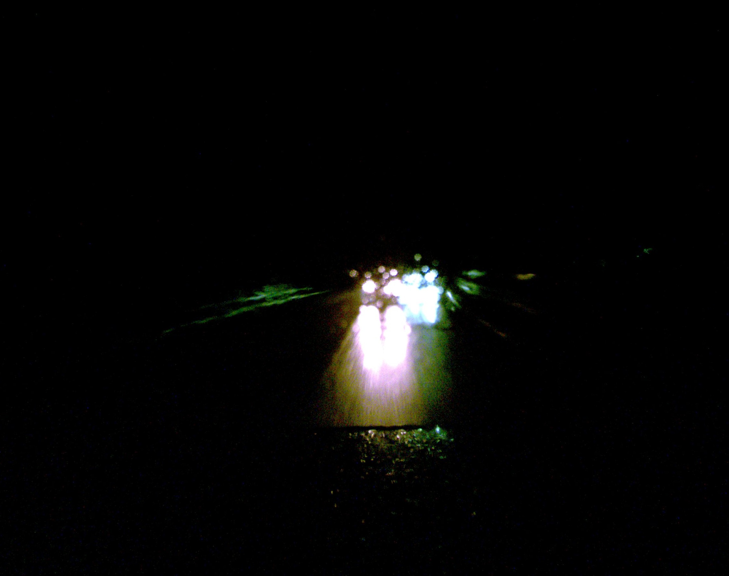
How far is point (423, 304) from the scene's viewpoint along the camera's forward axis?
562 inches

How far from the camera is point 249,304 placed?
14.5 meters

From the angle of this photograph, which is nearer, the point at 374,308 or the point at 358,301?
the point at 374,308

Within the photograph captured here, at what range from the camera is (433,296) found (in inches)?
680

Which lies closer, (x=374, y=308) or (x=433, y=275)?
(x=374, y=308)

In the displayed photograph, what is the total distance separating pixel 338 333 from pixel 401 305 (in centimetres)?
639

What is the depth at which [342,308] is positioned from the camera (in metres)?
12.9

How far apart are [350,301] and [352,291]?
590 centimetres

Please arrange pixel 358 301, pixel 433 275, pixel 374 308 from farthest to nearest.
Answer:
pixel 433 275 > pixel 358 301 > pixel 374 308

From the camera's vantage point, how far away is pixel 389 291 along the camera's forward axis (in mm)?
15355

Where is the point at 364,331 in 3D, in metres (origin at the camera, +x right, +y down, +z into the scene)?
(-0.01, 1.21, 8.82)

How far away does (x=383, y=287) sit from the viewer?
1547 centimetres

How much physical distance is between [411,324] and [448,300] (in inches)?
235

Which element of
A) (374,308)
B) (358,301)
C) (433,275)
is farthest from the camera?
(433,275)

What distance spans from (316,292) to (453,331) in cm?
1333

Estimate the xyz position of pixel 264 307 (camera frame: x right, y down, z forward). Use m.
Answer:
(-4.37, 0.83, 13.69)

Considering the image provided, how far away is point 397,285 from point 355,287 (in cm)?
1056

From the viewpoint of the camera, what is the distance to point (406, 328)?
9.10 m

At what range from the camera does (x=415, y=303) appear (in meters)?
14.9

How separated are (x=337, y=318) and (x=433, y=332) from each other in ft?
11.1

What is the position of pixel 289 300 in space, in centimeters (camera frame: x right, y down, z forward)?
(-387, 64, 1627)

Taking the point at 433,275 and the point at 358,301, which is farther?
the point at 433,275

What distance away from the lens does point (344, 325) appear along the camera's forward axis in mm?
9041
